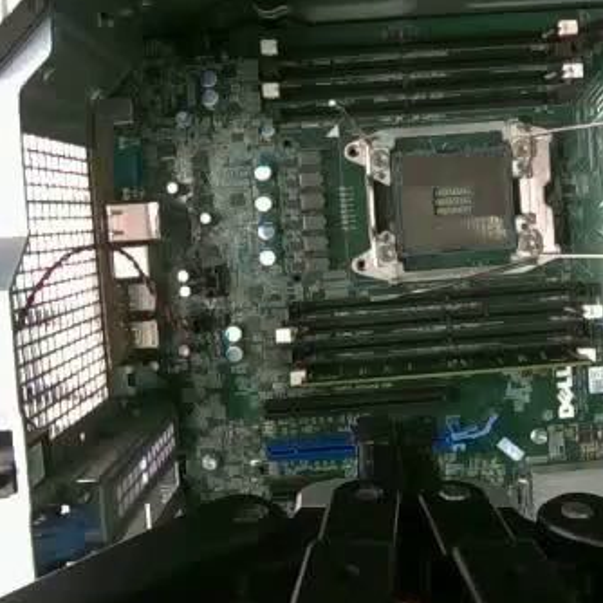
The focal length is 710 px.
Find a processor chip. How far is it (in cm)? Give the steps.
Location: (452, 195)
Endpoints: (396, 206), (513, 198)
Size in pixels = sqrt((513 - 396)^2 + (206 - 198)^2) = 117 px
True size ≈ 5.8 cm
Depth = focal length * true size / size in pixels = 710 * 5.8 / 117 = 35.2 cm
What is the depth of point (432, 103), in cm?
35.1
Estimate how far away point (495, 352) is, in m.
0.35
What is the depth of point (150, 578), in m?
0.08
